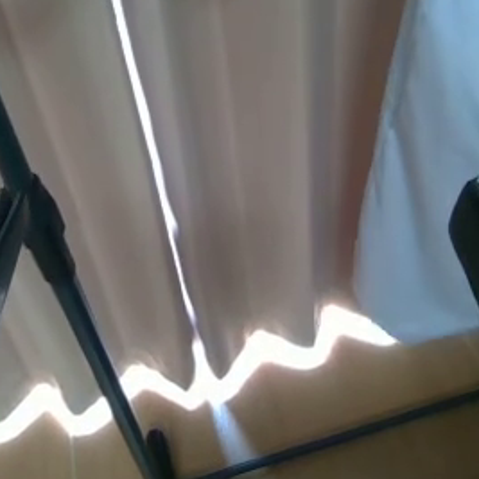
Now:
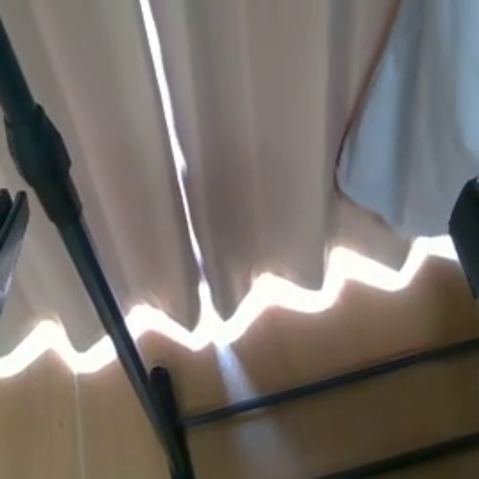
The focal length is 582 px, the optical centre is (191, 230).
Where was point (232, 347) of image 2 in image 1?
[227, 406]
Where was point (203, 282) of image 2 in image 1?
[197, 340]
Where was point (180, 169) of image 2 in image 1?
[171, 231]
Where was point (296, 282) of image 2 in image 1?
[289, 339]
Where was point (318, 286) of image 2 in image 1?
[310, 343]
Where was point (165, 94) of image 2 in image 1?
[156, 160]
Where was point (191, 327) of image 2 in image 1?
[185, 386]
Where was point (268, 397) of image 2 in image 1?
[266, 458]
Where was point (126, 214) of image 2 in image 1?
[120, 276]
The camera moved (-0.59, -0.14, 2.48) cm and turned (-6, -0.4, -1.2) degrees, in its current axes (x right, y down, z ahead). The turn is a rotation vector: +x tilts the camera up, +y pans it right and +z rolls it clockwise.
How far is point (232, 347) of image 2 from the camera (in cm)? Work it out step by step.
Match in image 1: (227, 406)
Lens distortion: small
Without the rotation = (227, 406) rotated by (6, 0.4, 1.2) degrees = (227, 342)
Parallax in x = 227 - 232 = -5 px, too small to triangulate
Estimated depth: about 111.0 cm
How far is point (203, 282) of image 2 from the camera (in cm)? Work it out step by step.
Match in image 1: (197, 340)
Lens distortion: small
Without the rotation = (197, 340) rotated by (6, 0.4, 1.2) degrees = (199, 278)
Parallax in x = 199 - 203 = -4 px, too small to triangulate
Estimated depth: about 106.7 cm
